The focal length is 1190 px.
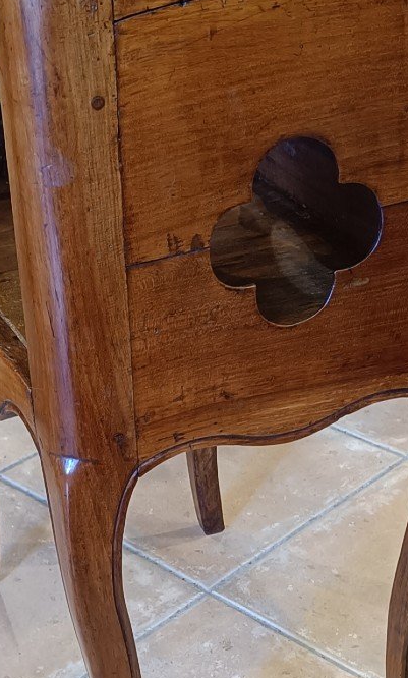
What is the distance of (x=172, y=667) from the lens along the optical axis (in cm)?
144

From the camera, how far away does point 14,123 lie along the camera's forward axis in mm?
816

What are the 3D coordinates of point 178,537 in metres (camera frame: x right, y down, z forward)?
(-0.04, 0.28, 1.69)

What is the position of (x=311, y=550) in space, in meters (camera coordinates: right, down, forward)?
(0.15, 0.29, 1.64)

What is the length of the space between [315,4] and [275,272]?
0.29m

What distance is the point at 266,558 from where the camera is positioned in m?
1.63

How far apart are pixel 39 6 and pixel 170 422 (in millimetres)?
344

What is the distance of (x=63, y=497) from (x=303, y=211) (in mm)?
424

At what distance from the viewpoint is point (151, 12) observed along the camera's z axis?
2.58 feet

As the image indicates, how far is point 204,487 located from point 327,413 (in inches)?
25.6

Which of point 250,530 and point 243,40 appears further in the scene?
point 250,530

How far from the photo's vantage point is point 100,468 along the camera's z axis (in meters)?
0.93

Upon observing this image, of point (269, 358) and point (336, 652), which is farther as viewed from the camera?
point (336, 652)

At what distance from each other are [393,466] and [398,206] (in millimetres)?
945

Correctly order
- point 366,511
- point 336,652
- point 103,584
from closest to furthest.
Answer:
point 103,584 → point 336,652 → point 366,511

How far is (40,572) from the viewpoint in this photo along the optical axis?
162cm

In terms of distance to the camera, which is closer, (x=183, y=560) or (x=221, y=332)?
(x=221, y=332)

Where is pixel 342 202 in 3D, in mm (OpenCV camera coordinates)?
(134, -132, 1159)

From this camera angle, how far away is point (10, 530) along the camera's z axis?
1715 mm

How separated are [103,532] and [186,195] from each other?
286 mm

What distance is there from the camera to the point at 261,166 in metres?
1.29

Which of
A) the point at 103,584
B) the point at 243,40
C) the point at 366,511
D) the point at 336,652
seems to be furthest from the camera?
the point at 366,511

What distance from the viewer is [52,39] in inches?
30.2
